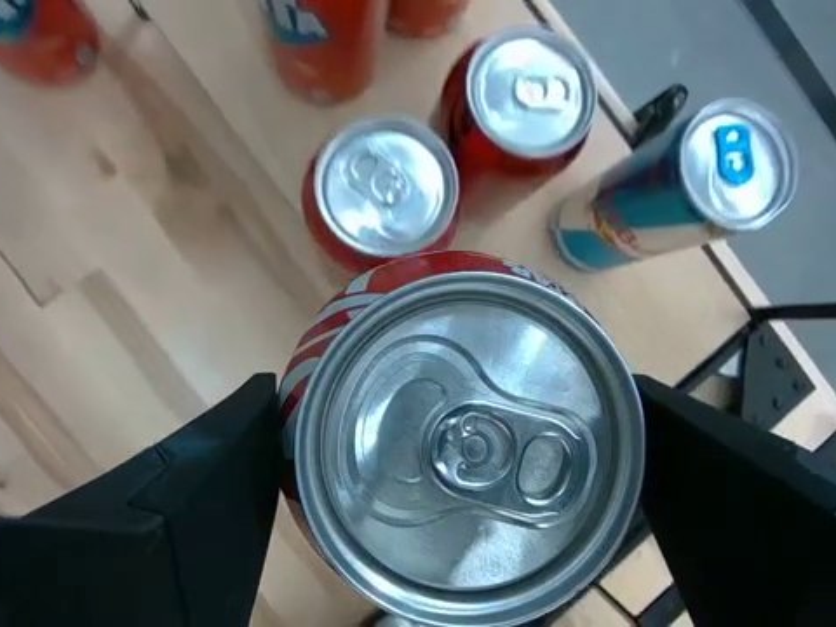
<question>Is the Red Bull can at x=701, y=188 too broad to fit between fingers with a 12 centimeters opening? (yes/no)</question>
<answer>no</answer>
<question>depth check: moving the Coca-Cola can at x=464, y=420 to the Red Bull can at x=701, y=188, does it go closer to the camera or farther from it?</question>
<answer>farther</answer>
<question>How does the large red can at x=328, y=33 compare with the Coca-Cola can at x=464, y=420 in distance from the camera? Answer closer or farther.</question>
<answer>farther</answer>
<question>Which way across the photo must the Coca-Cola can at x=464, y=420 be dragged so that it reaches the large red can at x=328, y=33? Answer right or left.</question>
<answer>left</answer>
<question>Across the image, toward the Coca-Cola can at x=464, y=420, which way does the Red Bull can at x=701, y=188 need to go? Left or right?</question>
<answer>left</answer>
<question>When the Red Bull can at x=701, y=188 is moved to the large red can at x=328, y=33, is the motion up or down in the image?</question>
<answer>up</answer>
<question>If the robot picked up the large red can at x=328, y=33 and carried it over to the Coca-Cola can at x=464, y=420, would it move up or down in the image?</question>
<answer>down</answer>
